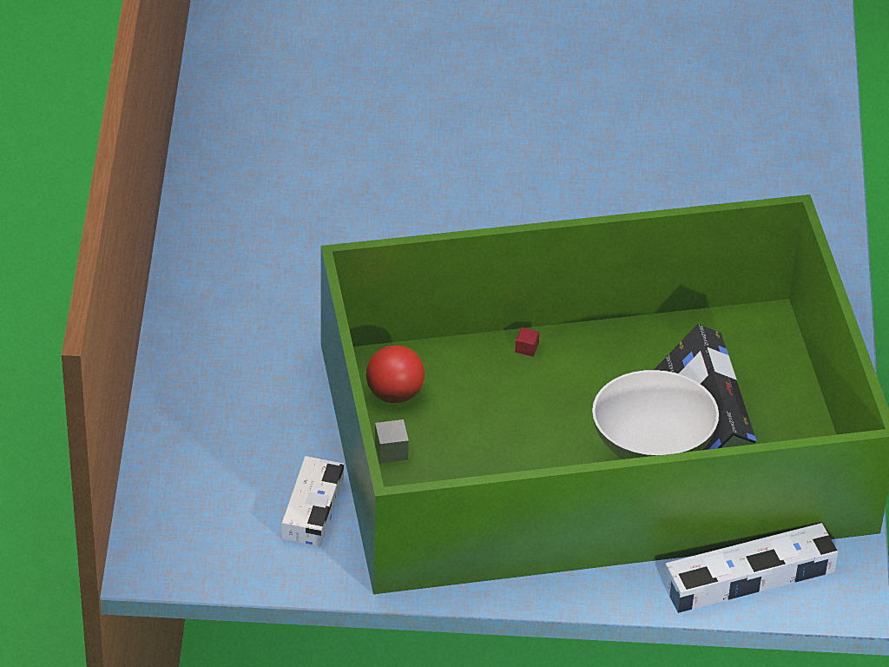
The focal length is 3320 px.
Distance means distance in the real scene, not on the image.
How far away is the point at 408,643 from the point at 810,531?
1.197 metres

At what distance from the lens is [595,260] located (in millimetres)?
4032

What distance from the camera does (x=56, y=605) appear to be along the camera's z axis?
16.195ft

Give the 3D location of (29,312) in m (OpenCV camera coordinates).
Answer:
(-0.668, -0.034, 5.357)

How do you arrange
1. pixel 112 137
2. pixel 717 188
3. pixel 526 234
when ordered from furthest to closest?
pixel 717 188 → pixel 526 234 → pixel 112 137

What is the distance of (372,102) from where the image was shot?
4379 mm

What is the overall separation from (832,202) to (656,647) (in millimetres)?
920

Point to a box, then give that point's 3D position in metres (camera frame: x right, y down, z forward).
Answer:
(750, 567), at (0.349, 0.267, 3.790)

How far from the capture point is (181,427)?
13.018 feet

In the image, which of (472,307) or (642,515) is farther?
(472,307)

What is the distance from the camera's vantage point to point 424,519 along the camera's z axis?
3.718 metres

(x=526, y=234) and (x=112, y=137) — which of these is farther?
(x=526, y=234)

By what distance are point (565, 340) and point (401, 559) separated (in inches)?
17.76

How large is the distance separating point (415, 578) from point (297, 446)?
259 mm

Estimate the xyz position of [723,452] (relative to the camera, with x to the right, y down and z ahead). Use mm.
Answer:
(314, 134, 3734)

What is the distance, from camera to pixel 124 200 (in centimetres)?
382.4

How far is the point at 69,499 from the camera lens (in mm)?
5082

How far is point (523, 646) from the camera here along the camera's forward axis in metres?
4.906
